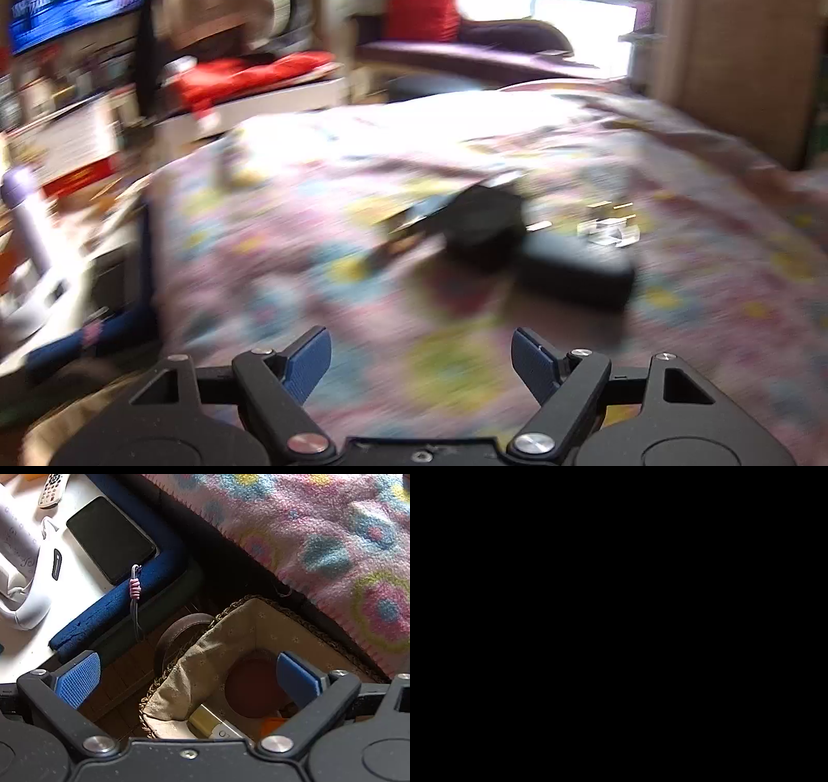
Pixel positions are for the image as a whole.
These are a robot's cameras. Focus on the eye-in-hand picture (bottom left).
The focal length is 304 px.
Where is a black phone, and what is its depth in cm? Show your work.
Location: (110, 539)
Opposite edges: (88, 555), (131, 521)
Size in the image = √((131 − 88)² + (555 − 521)²) = 55 px
Real size ≈ 7.7 cm
Depth = focal length × real size ÷ size in the image = 304 × 7.7 ÷ 55 = 42.6 cm
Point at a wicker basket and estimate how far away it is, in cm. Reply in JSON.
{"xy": [252, 616], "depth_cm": 31.9}
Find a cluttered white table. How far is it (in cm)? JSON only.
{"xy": [90, 490], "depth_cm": 47.5}
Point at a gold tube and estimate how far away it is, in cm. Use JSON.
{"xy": [207, 720], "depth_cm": 32.3}
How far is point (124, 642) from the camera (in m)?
0.39
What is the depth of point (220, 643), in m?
0.32
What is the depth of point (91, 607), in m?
0.36
